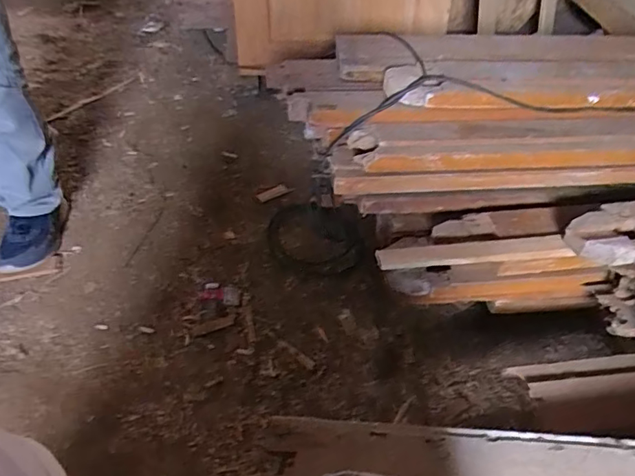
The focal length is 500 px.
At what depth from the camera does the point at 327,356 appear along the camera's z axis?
1023 mm

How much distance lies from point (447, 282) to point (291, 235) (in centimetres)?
43.9

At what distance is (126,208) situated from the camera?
4.335 feet

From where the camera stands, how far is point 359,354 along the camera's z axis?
1.024 m

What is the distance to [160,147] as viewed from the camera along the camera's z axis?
148.6 cm

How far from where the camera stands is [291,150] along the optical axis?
145.2 cm

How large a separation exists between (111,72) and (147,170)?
0.599 metres

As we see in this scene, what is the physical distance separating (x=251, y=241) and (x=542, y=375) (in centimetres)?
70.5

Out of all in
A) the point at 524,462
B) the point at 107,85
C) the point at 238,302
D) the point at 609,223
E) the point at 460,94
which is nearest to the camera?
the point at 524,462

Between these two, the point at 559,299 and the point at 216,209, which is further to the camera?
the point at 216,209

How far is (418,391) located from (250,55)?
4.142 feet

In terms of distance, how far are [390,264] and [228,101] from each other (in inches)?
40.25

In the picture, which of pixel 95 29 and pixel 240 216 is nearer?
pixel 240 216

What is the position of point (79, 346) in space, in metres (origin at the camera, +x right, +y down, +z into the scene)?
(-0.490, 0.224, 1.032)

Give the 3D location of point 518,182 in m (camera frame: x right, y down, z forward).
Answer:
(0.390, -0.109, 0.971)

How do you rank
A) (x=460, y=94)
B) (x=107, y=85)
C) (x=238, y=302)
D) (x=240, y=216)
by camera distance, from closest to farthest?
(x=460, y=94) → (x=238, y=302) → (x=240, y=216) → (x=107, y=85)

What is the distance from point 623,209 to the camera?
896mm

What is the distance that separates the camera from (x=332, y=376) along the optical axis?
0.995 m

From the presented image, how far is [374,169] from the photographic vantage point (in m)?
0.938

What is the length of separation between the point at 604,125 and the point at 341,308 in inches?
25.48

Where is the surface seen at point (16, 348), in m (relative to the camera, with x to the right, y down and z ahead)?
(-0.620, 0.227, 1.029)

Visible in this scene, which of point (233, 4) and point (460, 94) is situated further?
point (233, 4)

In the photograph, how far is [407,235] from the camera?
1001 mm
